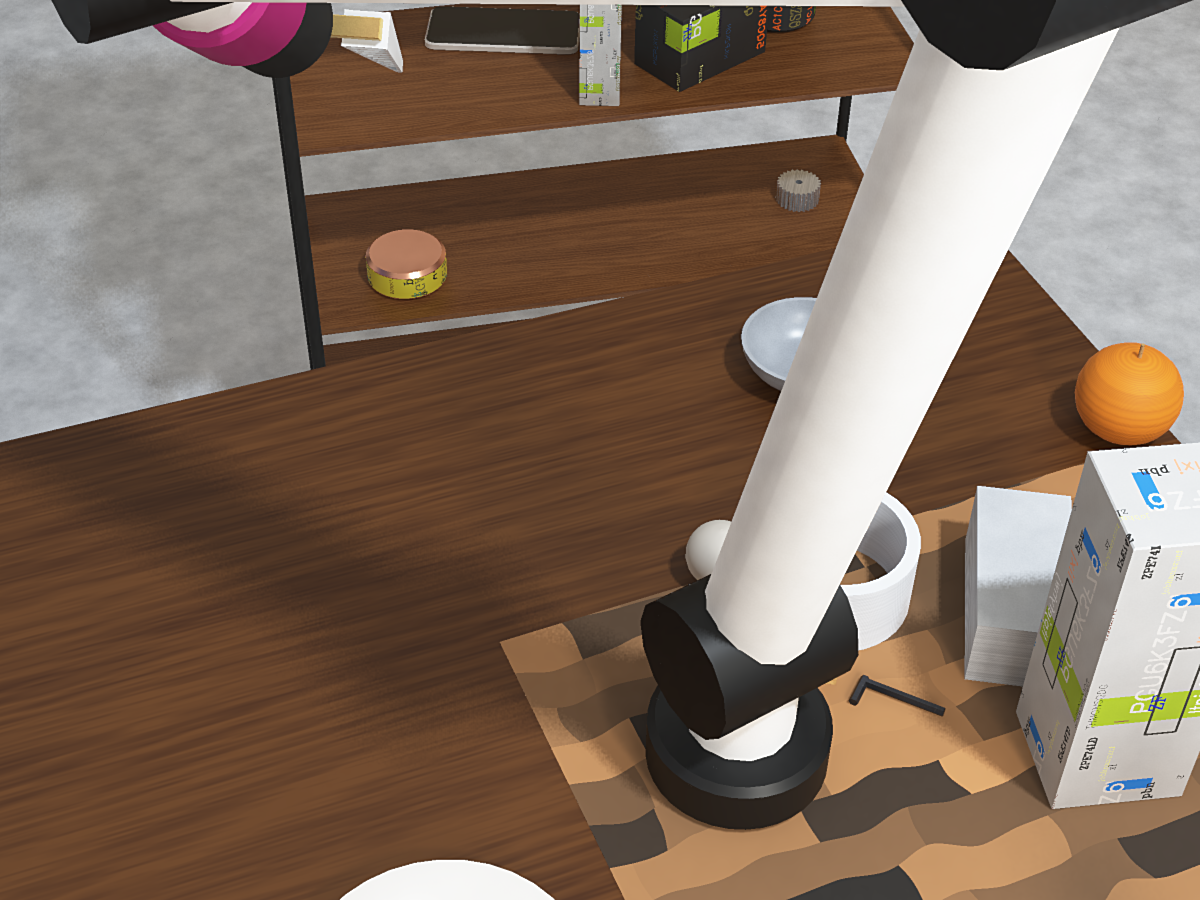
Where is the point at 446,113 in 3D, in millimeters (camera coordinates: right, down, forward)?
(-151, -330, 1760)

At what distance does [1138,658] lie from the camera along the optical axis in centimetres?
85.4

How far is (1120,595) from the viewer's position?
0.820 metres

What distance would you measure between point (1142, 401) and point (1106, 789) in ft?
0.896

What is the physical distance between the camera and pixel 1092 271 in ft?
8.811

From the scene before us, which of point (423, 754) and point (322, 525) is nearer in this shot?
point (423, 754)

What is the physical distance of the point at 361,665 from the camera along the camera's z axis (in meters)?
1.000

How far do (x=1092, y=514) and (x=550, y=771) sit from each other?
0.312 meters

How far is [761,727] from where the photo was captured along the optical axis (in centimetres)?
89.6

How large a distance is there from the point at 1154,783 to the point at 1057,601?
0.116 meters

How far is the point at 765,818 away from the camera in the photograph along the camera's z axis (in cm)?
91.5

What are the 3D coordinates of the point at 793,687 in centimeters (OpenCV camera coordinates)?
(9.4, 11.5, 86.7)

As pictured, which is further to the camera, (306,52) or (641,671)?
(641,671)

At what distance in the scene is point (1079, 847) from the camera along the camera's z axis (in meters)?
0.919

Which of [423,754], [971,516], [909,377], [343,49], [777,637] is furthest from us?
[343,49]

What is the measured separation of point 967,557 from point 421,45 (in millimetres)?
1013

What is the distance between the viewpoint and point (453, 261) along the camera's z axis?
1.951 meters
